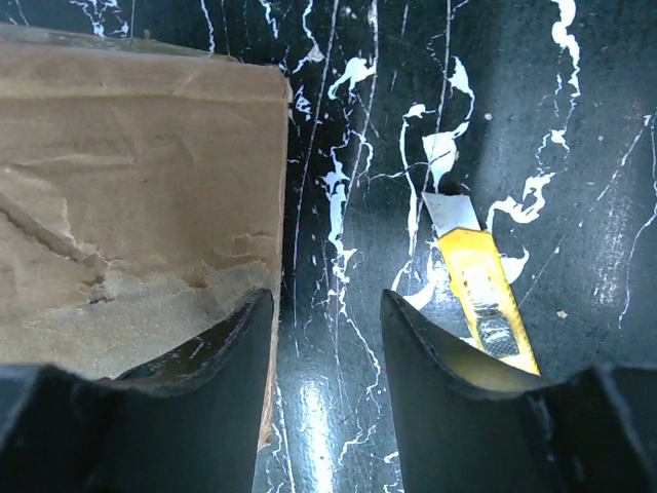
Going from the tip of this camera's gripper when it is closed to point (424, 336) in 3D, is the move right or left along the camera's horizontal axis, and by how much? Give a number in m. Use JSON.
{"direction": "right", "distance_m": 0.024}

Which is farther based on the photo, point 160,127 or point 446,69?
point 446,69

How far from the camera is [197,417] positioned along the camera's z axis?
6.7cm

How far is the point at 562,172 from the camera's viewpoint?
0.163 m

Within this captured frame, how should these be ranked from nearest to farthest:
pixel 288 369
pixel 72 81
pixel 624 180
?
1. pixel 72 81
2. pixel 624 180
3. pixel 288 369

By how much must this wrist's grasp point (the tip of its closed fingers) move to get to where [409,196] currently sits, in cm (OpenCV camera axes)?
(3.6, -4.4, 3.1)

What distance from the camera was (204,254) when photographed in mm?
148

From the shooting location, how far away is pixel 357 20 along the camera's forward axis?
0.157 meters

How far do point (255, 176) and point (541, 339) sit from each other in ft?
0.505

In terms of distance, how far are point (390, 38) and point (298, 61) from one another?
1.53 inches

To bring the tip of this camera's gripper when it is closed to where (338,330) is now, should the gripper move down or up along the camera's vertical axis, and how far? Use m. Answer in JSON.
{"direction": "down", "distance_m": 0.023}

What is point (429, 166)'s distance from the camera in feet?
0.569

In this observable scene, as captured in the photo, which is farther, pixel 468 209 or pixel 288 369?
pixel 288 369

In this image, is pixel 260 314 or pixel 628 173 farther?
pixel 628 173

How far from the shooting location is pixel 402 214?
0.184 meters

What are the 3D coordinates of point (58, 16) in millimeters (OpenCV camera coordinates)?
(-125, -107, 181)

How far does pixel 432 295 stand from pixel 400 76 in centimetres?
10.0

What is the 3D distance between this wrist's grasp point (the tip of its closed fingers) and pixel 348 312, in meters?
0.062

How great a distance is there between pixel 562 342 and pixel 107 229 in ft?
0.654

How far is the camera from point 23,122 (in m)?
0.106

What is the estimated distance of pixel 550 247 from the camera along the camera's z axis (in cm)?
17.6

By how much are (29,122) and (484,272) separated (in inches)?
6.70

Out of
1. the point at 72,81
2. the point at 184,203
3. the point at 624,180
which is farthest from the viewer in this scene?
the point at 624,180

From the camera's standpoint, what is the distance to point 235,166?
14.8 cm

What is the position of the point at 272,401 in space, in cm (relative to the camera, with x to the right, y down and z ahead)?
(-3.6, 9.0, 24.1)

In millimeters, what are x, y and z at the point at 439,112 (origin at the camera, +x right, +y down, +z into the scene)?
(44, -57, 164)

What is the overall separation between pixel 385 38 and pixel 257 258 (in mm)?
102
